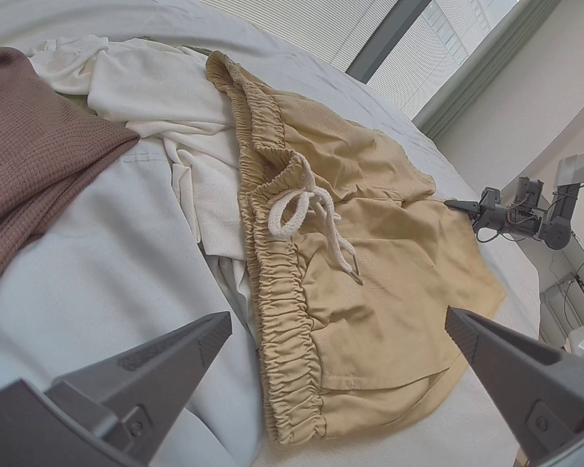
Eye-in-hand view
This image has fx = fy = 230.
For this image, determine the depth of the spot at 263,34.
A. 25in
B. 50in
A

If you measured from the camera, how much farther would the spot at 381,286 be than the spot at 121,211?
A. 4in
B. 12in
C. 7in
A

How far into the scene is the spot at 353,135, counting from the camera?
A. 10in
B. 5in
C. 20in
A

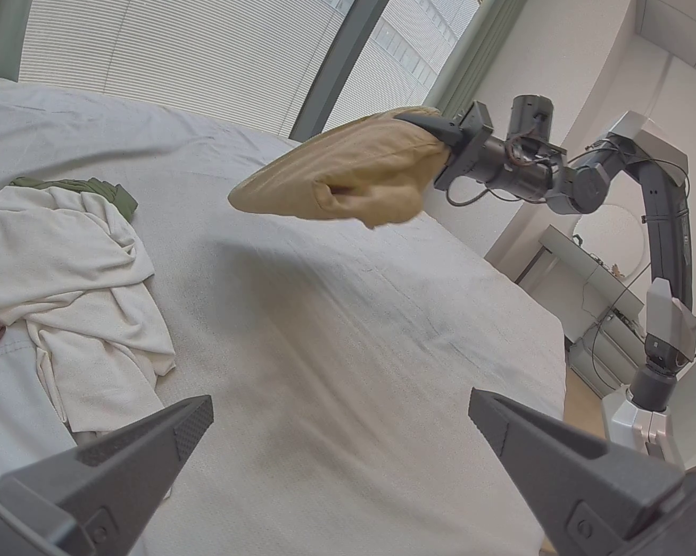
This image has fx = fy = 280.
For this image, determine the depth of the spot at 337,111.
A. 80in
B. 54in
B

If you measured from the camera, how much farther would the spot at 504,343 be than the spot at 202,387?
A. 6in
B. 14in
B

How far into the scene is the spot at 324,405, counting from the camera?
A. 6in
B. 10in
B

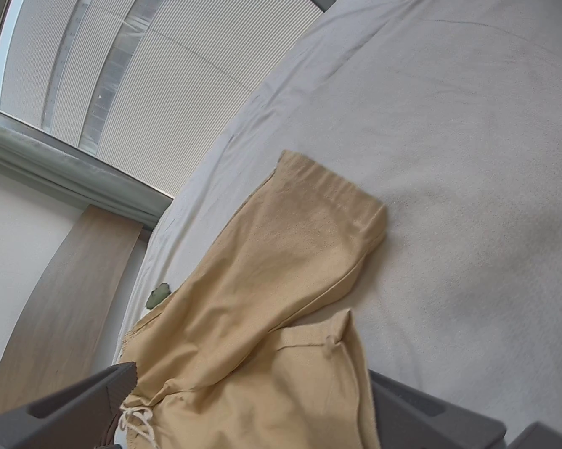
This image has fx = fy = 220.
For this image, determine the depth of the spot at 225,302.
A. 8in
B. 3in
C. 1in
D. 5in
A

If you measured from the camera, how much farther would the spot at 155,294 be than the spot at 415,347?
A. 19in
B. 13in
B

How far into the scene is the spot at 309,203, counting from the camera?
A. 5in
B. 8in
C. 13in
B

